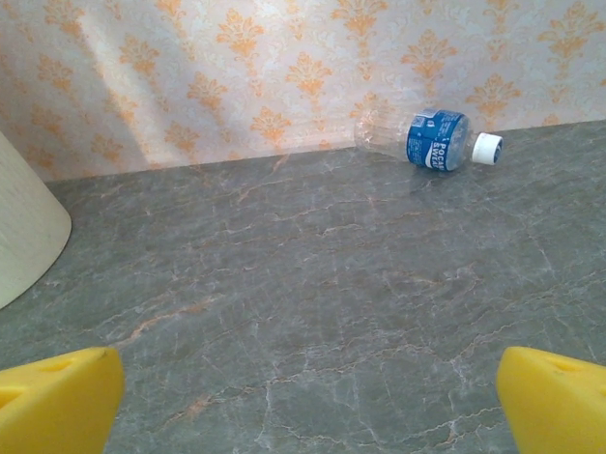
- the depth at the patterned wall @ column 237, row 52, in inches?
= 18.1
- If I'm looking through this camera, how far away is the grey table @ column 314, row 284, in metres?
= 0.364
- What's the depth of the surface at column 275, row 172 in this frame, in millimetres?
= 507
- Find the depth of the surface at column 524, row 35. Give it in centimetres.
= 39.2
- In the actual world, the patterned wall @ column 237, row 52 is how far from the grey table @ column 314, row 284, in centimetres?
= 30.0
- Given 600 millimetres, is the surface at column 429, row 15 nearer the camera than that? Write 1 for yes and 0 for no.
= 1
